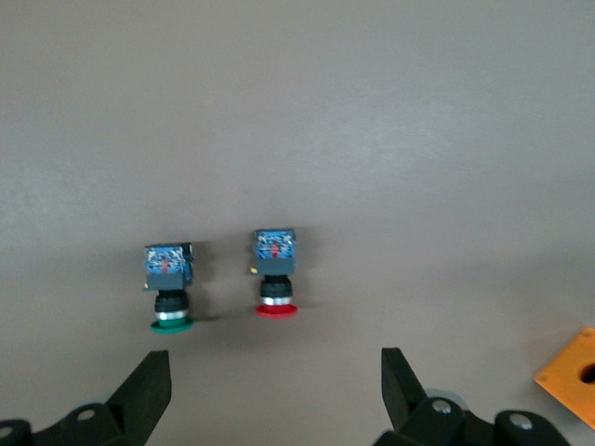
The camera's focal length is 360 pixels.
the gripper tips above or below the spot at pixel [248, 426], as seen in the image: above
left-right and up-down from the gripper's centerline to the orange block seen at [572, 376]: 10.0 inches right and 3.6 inches down
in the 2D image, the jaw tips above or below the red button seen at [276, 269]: below
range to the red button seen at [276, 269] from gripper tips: 5.8 inches
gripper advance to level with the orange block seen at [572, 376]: 5.5 inches
